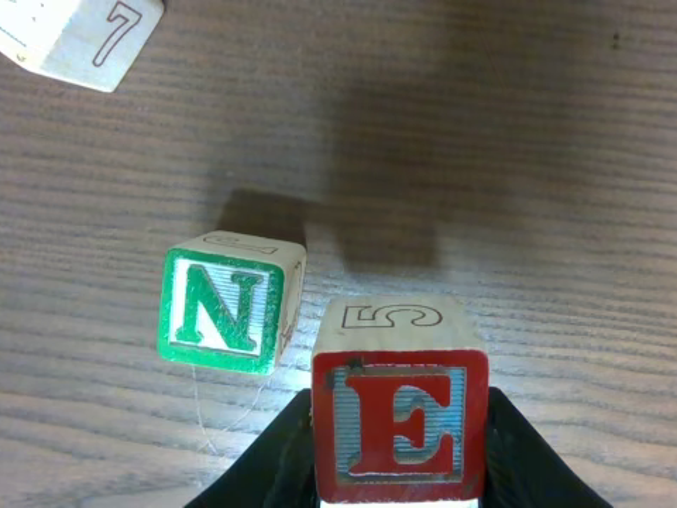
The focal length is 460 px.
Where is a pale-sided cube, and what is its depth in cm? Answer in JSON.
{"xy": [398, 352], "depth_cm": 7.7}
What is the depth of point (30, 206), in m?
0.14
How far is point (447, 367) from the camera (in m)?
0.08
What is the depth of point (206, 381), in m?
0.15
